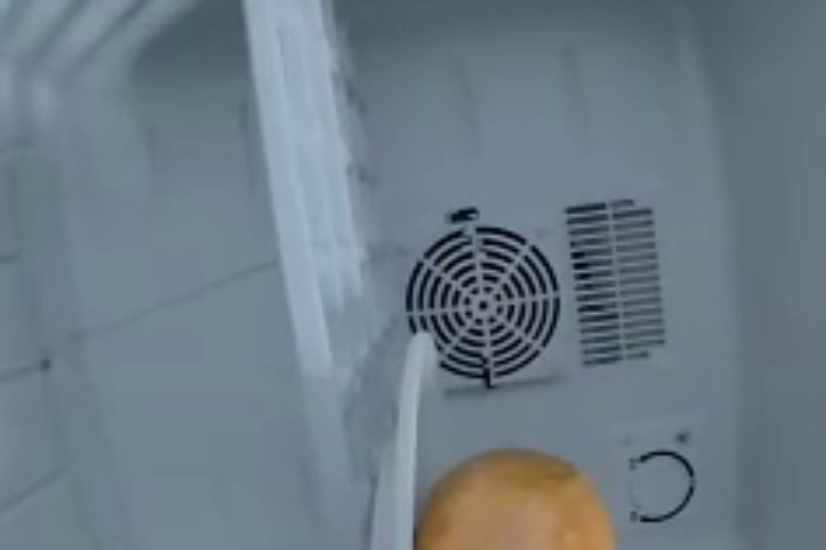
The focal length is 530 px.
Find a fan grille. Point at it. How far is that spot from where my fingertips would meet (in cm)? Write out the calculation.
Where the fingertips would meet: at (415, 549), depth ≈ 11.0 cm
Fan grille: at (481, 306), depth ≈ 27.5 cm
Ahead = object depth − fingertip depth = 27.5 − 11.0 = 16.5 cm
Right of the fingertips ≈ 4.6 cm
Down from the fingertips ≈ -5.3 cm
Total distance = √(ahead² + right² + down²) = √(16.5² + 4.6² + (-5.3)²) = 17.9 cm
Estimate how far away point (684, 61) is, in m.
0.243
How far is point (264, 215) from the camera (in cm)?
27.4
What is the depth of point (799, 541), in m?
0.208
